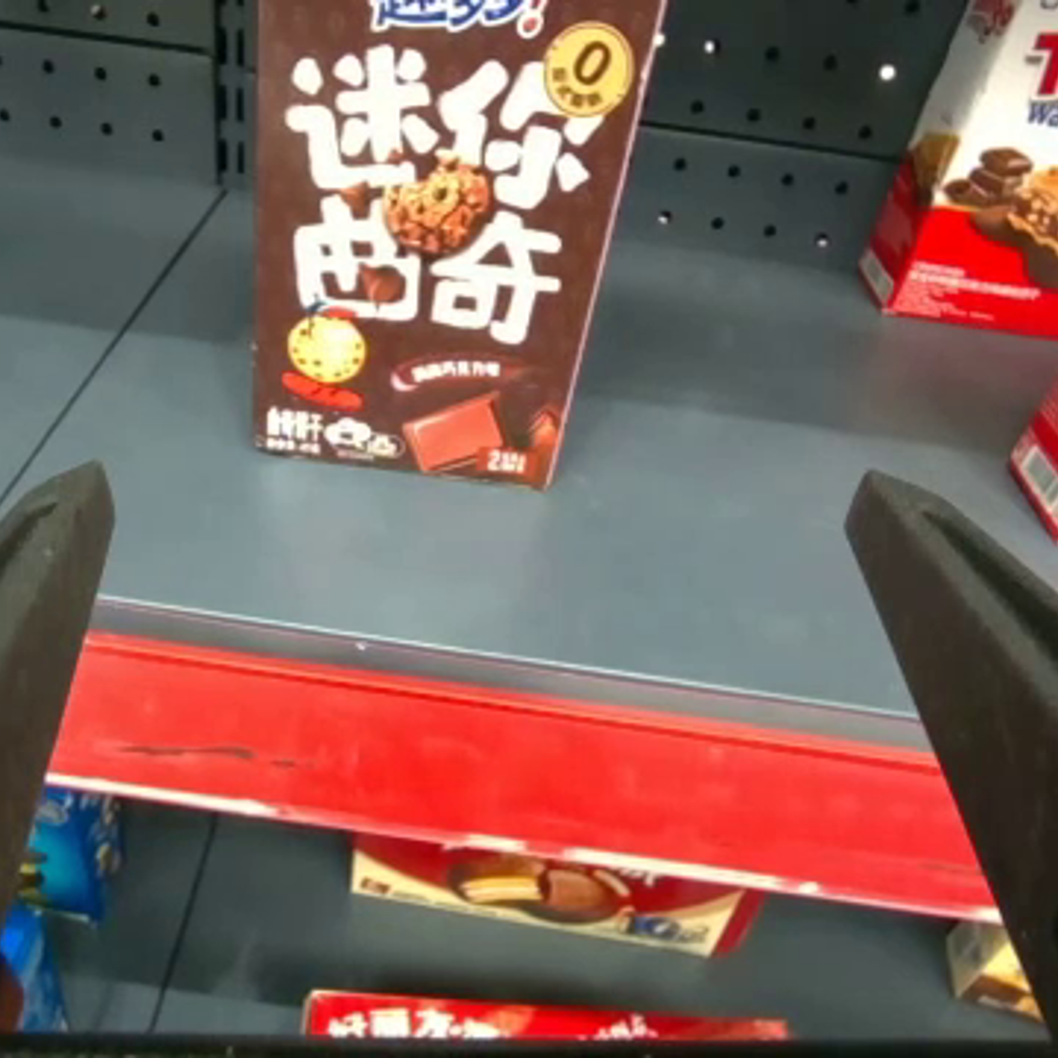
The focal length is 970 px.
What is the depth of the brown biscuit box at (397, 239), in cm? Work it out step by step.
Actual size ≈ 9.0 cm
Endpoints: (255, 237), (602, 244)
Apparent size = √((602 - 255)² + (244 - 237)²) = 347 px
Distance from the camera = focal length · actual size / apparent size = 970 · 9.0 / 347 = 25.2 cm
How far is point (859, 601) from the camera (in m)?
0.265
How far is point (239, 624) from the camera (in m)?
0.234
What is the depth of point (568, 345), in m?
0.261
